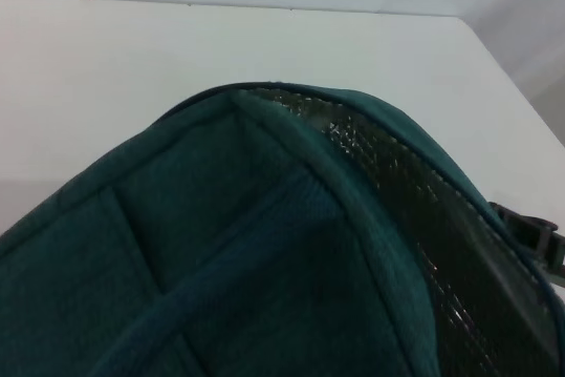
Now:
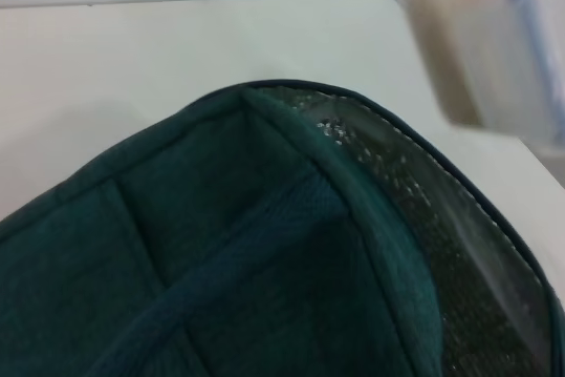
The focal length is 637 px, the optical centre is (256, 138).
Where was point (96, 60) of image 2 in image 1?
[191, 55]
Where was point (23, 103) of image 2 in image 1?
[127, 87]
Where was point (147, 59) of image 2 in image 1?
[235, 59]
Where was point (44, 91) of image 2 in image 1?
[145, 79]
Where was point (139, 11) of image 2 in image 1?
[231, 14]
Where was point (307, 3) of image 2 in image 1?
[385, 22]
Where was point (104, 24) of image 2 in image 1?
[199, 23]
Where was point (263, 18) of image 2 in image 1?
[343, 31]
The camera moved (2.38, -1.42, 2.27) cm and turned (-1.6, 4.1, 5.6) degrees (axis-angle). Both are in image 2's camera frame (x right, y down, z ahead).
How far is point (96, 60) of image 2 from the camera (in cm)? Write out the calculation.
Match in image 1: (191, 55)
Lens distortion: small
Without the rotation = (191, 55) rotated by (1.6, -4.1, -5.6) degrees = (135, 45)
Parallax in x = 135 − 96 = 39 px
Pixels from centre = 135 − 256 = -121 px
Depth = (focal length × move right − pixels from centre × move ahead) ÷ parallax = (637 × 2.38 − (-121) × 2.27) ÷ 39 = (1516.06 − (-274.67)) ÷ 39 = 1790.73 ÷ 39 = 45.9 cm
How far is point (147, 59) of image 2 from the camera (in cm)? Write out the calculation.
Match in image 1: (235, 59)
Lens distortion: small
Without the rotation = (235, 59) rotated by (1.6, -4.1, -5.6) degrees = (181, 45)
Parallax in x = 181 − 147 = 34 px
Pixels from centre = 181 − 256 = -75 px
Depth = (focal length × move right − pixels from centre × move ahead) ÷ parallax = (637 × 2.38 − (-75) × 2.27) ÷ 34 = (1516.06 − (-170.25)) ÷ 34 = 1686.31 ÷ 34 = 49.6 cm
